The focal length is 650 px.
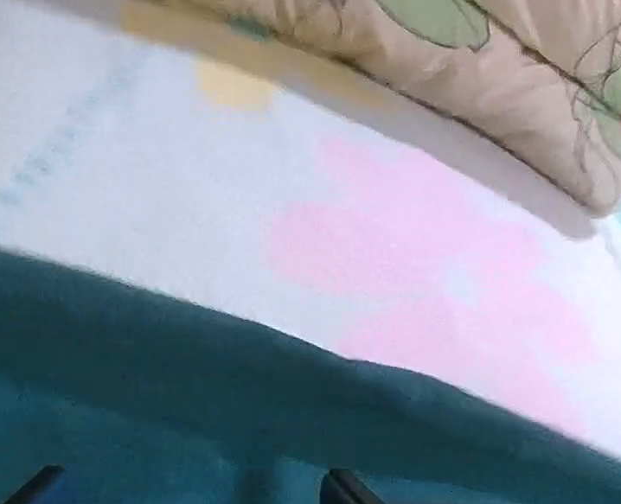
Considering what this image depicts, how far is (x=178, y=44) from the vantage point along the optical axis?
1.477 ft

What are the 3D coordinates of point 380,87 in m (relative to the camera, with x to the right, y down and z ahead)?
(0.066, -0.147, 0.563)

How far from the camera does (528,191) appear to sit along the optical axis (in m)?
0.550

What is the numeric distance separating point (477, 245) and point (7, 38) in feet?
1.092

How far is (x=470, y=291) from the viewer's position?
0.375 meters

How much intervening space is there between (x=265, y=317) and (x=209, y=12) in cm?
35.2

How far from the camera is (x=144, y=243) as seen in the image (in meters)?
0.275

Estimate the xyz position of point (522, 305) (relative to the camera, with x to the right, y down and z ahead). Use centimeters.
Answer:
(13.7, 3.1, 39.6)

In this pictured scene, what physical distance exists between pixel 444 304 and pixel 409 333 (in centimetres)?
4.5

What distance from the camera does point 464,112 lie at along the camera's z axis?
0.573 metres

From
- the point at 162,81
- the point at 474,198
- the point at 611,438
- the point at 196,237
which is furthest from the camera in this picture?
the point at 474,198

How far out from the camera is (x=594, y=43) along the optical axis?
50.8 cm

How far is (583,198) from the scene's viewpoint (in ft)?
1.968

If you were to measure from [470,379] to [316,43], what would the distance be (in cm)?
34.4

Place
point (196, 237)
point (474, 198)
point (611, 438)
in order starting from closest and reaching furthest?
point (196, 237)
point (611, 438)
point (474, 198)

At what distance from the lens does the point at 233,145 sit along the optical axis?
1.222 feet

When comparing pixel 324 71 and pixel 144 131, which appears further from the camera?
pixel 324 71

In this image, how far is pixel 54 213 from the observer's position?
0.262 meters

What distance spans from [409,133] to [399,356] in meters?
0.259

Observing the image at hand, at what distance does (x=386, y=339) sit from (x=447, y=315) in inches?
2.27

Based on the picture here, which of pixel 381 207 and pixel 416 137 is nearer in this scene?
pixel 381 207

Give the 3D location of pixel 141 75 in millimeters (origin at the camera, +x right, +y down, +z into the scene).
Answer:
(-104, -115, 391)

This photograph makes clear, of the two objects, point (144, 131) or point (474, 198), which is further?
point (474, 198)
